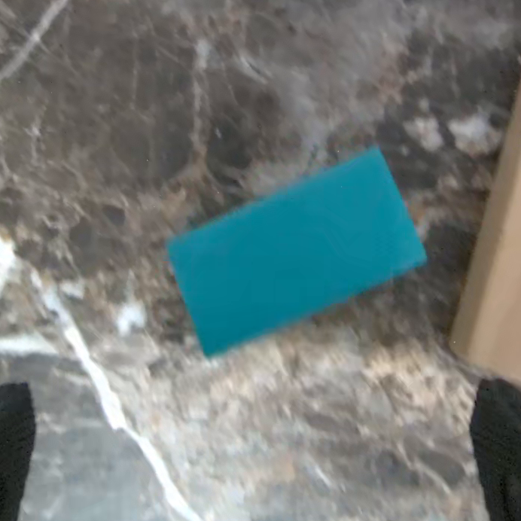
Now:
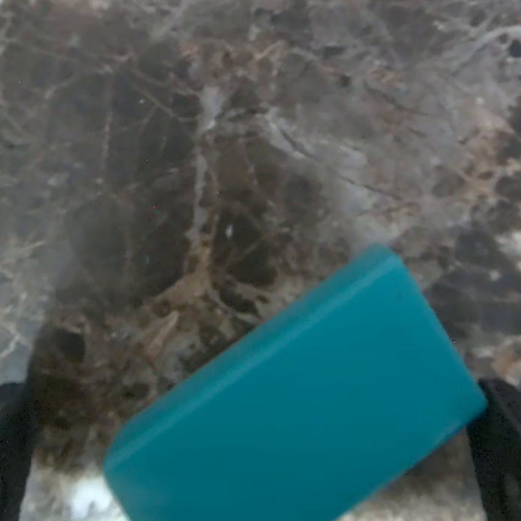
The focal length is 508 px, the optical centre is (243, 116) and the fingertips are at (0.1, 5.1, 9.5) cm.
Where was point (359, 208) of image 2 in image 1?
[306, 111]
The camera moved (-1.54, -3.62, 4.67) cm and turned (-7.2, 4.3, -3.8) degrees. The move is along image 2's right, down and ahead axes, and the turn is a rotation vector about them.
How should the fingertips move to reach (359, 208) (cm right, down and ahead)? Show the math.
Same point in image 1: (306, 111)
Lens distortion: small
With the camera's turn undone = (306, 111) rotated by (7.2, -4.3, 3.8) degrees = (270, 50)
Shift in y = 50 - 208 = -158 px
Pixels from centre = 50 - 116 = -66 px
Depth = (focal length * move down - pixels from centre * move ahead) / shift = (508 * (-3.62) - (-66) * 4.67) / (-158) = (-1838.96 - (-308.22)) / (-158) = -1530.74 / (-158) = 9.7 cm
Right of the camera ~ 2.2 cm
Down from the camera ~ 1.6 cm
Offset = (right, down, depth) - fingertips = (2.2, 1.6, 9.7) - (0.1, 5.1, 9.5) = (2.1, -3.5, 0.2) cm
Would the fingertips close on that exact spot? no
